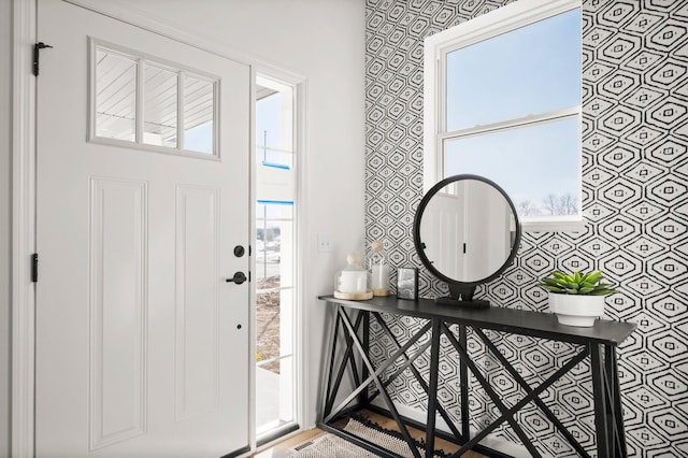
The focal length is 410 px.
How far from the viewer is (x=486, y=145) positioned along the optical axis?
7.61 ft

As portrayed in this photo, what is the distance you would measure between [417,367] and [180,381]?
1322 mm

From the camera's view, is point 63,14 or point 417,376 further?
point 417,376

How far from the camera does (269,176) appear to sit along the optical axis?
2244mm

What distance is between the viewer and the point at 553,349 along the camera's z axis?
1930mm

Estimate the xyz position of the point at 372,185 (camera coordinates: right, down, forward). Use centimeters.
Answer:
(19, -29, 272)

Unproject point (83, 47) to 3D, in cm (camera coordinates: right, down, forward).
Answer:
(-99, -69, 158)

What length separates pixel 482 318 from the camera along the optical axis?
179 cm

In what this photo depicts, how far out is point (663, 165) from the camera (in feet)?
5.46

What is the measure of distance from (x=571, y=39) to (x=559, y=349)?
1499mm

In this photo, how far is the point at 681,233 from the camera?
5.32 feet

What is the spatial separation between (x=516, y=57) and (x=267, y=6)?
1.36 meters

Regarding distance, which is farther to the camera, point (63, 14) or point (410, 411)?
point (410, 411)

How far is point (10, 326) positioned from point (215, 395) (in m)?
0.90

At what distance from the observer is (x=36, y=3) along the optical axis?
1.47 m

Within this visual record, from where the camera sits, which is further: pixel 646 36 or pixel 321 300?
pixel 321 300

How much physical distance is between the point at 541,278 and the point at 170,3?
2.11m

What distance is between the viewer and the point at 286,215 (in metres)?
2.36

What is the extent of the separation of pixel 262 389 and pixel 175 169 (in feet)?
5.06

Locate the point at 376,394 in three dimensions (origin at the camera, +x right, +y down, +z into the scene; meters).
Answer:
(0.21, 1.05, 2.63)

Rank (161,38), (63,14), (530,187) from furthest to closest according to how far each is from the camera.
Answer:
(530,187) > (161,38) > (63,14)

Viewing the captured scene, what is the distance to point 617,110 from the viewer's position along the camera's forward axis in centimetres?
178

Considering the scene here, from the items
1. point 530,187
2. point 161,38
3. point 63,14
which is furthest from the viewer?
point 530,187
